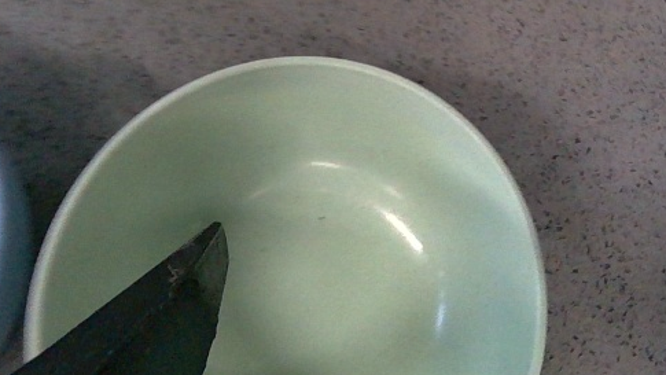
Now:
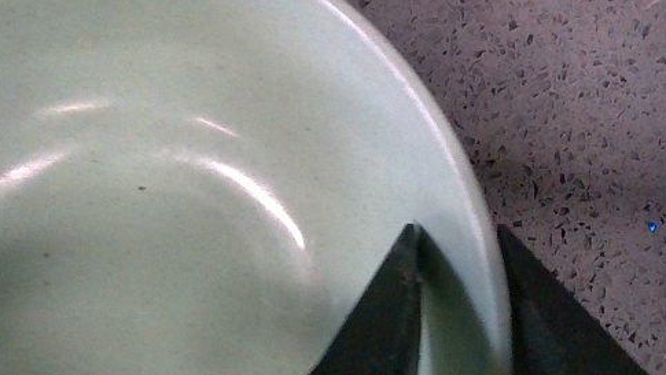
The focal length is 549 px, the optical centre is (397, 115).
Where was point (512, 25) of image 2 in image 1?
[577, 140]
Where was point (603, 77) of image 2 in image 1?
[636, 180]
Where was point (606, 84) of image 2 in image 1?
[638, 185]
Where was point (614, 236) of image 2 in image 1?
[640, 287]
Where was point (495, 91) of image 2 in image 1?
[564, 182]
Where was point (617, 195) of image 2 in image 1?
[643, 260]
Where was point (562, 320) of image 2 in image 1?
on the gripper
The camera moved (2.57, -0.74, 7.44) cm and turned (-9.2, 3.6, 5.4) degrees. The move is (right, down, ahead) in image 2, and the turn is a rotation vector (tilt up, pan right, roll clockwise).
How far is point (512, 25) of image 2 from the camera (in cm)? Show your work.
Match in image 1: (577, 140)
Lens distortion: small
Without the rotation = (577, 140) rotated by (9.2, -3.6, -5.4) degrees = (538, 37)
Disparity in x = 538 - 512 = 26 px
Pixels from centre = 538 - 397 = 141 px
Depth = (focal length * move right - pixels from centre * move ahead) / disparity = (549 * 2.57 - 141 * 7.44) / 26 = (1410.93 - 1049.04) / 26 = 361.89 / 26 = 13.9 cm
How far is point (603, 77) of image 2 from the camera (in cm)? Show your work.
Match in image 1: (636, 180)
Lens distortion: small
Without the rotation = (636, 180) rotated by (9.2, -3.6, -5.4) degrees = (596, 71)
Disparity in x = 596 - 603 = -7 px, too small to triangulate
Estimated depth ≈ 13.8 cm
